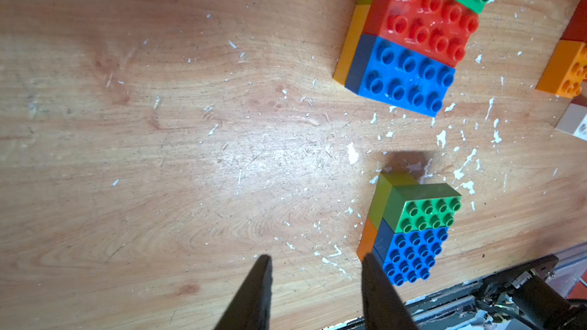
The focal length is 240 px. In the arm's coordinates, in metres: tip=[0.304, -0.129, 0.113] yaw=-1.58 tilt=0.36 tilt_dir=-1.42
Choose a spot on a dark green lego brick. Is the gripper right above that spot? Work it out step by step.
Dark green lego brick: pixel (423, 207)
Where the gripper would land: (270, 152)
Error right in the image: about 0.116 m
Error up in the image: about -0.050 m
Image right, in the arm's axes = (cos(yaw), sin(yaw)) = (cos(-1.58), sin(-1.58)) = (-0.009, -1.000)
Image up, in the arm's axes = (-sin(yaw), cos(yaw)) = (1.000, -0.009)
Move = error right * image right + error up * image up = 0.116 * (-0.009, -1.000) + (-0.050) * (1.000, -0.009) = (-0.051, -0.116) m
New position = tip + move = (0.304, -0.129) + (-0.051, -0.116) = (0.253, -0.245) m
Length of the move = sqrt((-0.051)^2 + (-0.116)^2) = 0.127 m
Lined up (within 0.02 m)? 0.127 >= 0.02, so no
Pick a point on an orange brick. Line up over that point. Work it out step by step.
Orange brick: pixel (567, 70)
Where the gripper would land: (270, 152)
Error right in the image: about 0.285 m
Error up in the image: about 0.042 m
Image right, in the arm's axes = (cos(yaw), sin(yaw)) = (cos(-1.58), sin(-1.58)) = (-0.009, -1.000)
Image up, in the arm's axes = (-sin(yaw), cos(yaw)) = (1.000, -0.009)
Move = error right * image right + error up * image up = 0.285 * (-0.009, -1.000) + 0.042 * (1.000, -0.009) = (0.039, -0.285) m
New position = tip + move = (0.304, -0.129) + (0.039, -0.285) = (0.343, -0.414) m
Length of the move = sqrt(0.039^2 + (-0.285)^2) = 0.288 m
Lined up before the move (within 0.02 m)? 0.288 >= 0.02, so no
